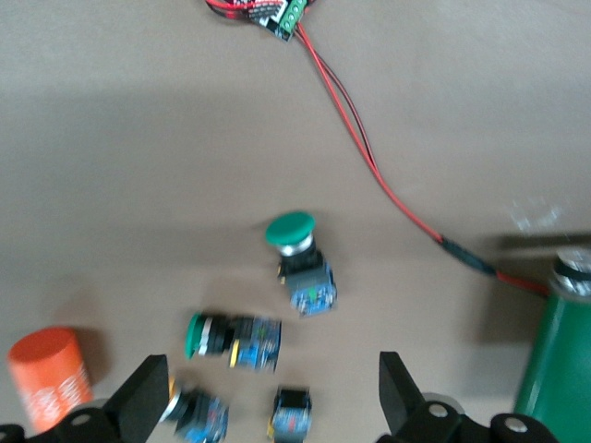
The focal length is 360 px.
<question>If a robot misplaced the orange cylinder at x=46, y=364 onto the round green cap at x=290, y=228's location, which direction in the image fixes it, left or right?
A. right B. left</question>
<answer>B</answer>
<question>The gripper is over the orange cylinder at x=46, y=364 and must go to the round green cap at x=290, y=228. Which way across the image should it move, right or left?
A. right B. left</question>
<answer>A</answer>
